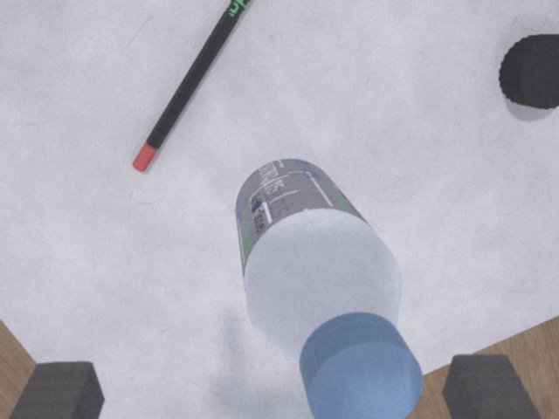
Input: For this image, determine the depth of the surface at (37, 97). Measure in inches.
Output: Looks like 8.6 inches.
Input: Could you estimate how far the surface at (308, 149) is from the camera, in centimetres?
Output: 24.6 centimetres from the camera.
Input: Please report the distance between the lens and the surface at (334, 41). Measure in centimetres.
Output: Its depth is about 22.9 centimetres.
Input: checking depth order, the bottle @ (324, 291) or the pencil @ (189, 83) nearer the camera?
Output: The bottle, it seems.
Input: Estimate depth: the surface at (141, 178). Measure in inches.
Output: It's 9.4 inches away.
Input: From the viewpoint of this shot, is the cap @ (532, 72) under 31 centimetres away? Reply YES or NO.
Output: YES.
